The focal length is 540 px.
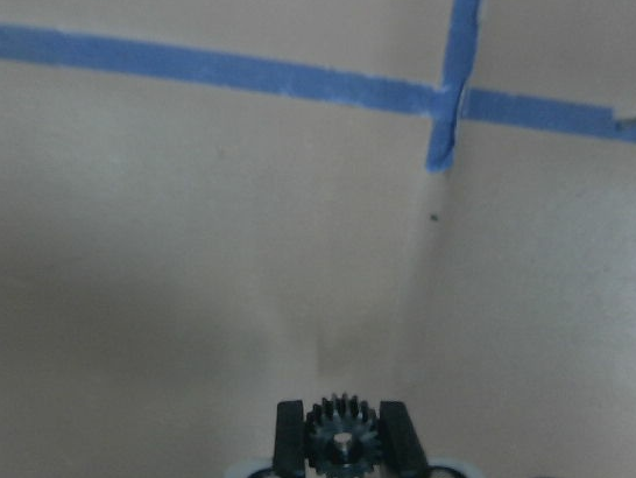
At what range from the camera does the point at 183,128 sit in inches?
6.57

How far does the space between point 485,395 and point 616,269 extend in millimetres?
64

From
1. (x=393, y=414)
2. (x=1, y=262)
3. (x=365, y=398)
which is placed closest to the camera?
(x=393, y=414)

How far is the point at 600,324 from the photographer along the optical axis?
0.196 m

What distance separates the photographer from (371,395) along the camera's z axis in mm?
191

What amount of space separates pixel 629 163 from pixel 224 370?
6.06 inches

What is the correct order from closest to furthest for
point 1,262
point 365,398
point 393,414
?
1. point 393,414
2. point 1,262
3. point 365,398

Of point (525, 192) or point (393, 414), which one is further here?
point (525, 192)

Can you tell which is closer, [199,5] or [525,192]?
[199,5]

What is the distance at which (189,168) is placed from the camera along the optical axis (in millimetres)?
169

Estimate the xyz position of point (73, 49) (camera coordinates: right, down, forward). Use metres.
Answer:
(-0.073, -0.057, 0.159)

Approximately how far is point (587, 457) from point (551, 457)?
0.56 inches

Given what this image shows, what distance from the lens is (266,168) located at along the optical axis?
6.77 inches

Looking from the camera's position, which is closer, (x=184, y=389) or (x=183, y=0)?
(x=183, y=0)

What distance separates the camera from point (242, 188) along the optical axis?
0.172m

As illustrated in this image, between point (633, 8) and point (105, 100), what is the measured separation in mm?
169

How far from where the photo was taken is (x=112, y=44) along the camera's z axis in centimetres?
16.0

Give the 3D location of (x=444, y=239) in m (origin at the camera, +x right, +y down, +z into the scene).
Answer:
(0.042, 0.000, 0.183)

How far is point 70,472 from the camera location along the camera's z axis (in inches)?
7.26

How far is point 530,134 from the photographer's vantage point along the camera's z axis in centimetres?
18.0

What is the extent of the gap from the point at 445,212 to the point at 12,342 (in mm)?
149

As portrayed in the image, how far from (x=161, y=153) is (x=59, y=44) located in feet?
0.140

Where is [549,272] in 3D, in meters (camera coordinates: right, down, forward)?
(0.080, 0.012, 0.190)
